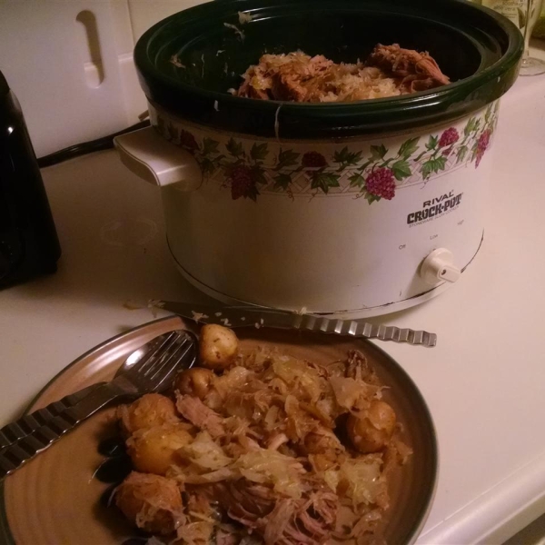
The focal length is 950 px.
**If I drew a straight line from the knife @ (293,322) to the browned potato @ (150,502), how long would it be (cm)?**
about 19 centimeters

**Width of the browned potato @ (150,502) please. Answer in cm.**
about 4 centimeters

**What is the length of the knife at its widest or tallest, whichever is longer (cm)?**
about 22 centimeters

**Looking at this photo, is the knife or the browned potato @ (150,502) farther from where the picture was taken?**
the knife

